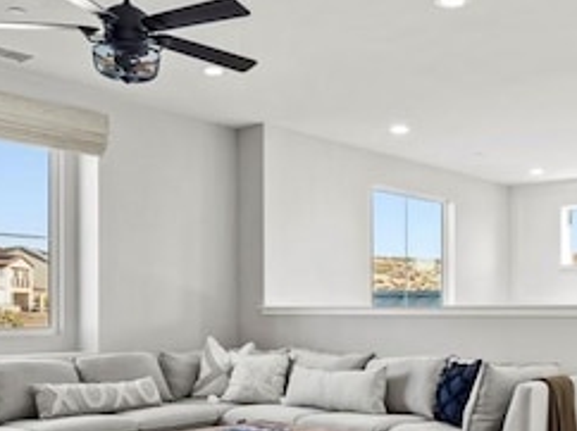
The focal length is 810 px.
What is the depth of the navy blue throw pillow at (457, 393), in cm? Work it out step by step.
Edge pixels: (465, 361), (444, 424)
Physical size ~ 38.6 cm
Size in the image = sqrt((465 - 444)**2 + (424 - 361)**2) = 66 px
Depth = focal length * physical size / size in the image = 810 * 38.6 / 66 = 473.7 cm
